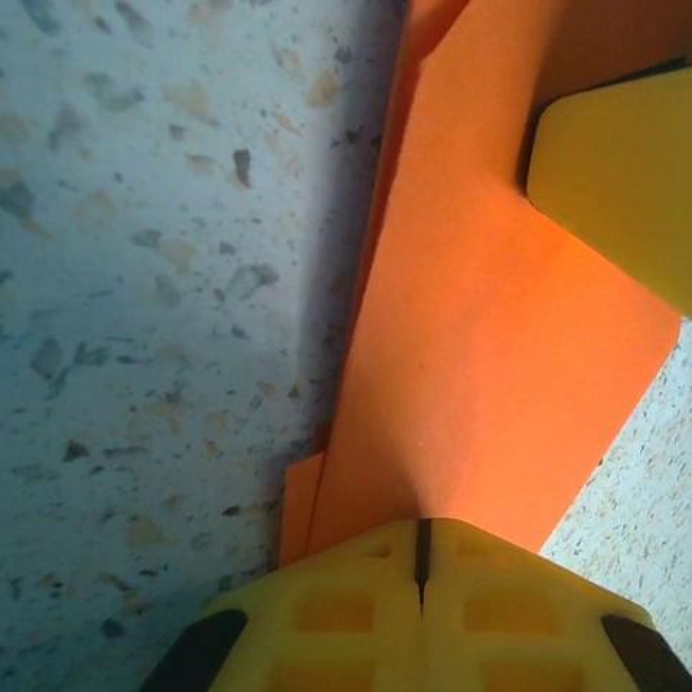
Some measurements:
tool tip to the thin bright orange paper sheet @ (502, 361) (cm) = 3
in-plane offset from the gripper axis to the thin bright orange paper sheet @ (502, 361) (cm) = right 1, up 3
